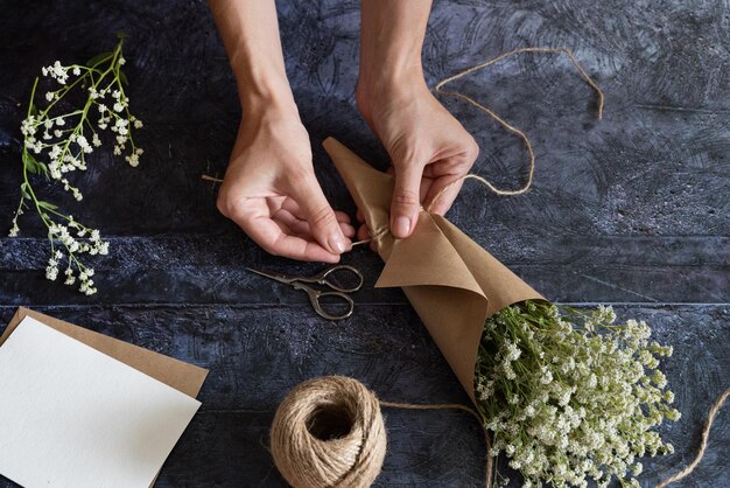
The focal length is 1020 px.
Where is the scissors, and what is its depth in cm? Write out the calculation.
Pixel: (322, 281)
Edge pixels: (246, 269), (356, 291)
Size in the image = sqrt((356 - 246)^2 + (291 - 269)^2) = 112 px
True size ≈ 10.0 cm
Depth = focal length * true size / size in the image = 1020 * 10.0 / 112 = 91.1 cm
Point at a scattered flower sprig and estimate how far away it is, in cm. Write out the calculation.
Pixel: (72, 152)
Edge pixels: (54, 280), (119, 37)
Size in the image = sqrt((119 - 54)^2 + (280 - 37)^2) = 252 px
True size ≈ 23.5 cm
Depth = focal length * true size / size in the image = 1020 * 23.5 / 252 = 95.1 cm
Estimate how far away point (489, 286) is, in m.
0.856
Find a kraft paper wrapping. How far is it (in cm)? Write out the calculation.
Pixel: (434, 266)
Edge pixels: (329, 138), (481, 336)
Size in the image = sqrt((481 - 329)^2 + (336 - 138)^2) = 250 px
True size ≈ 21.4 cm
Depth = focal length * true size / size in the image = 1020 * 21.4 / 250 = 87.3 cm
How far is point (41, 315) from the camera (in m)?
0.905
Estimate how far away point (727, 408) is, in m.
0.901
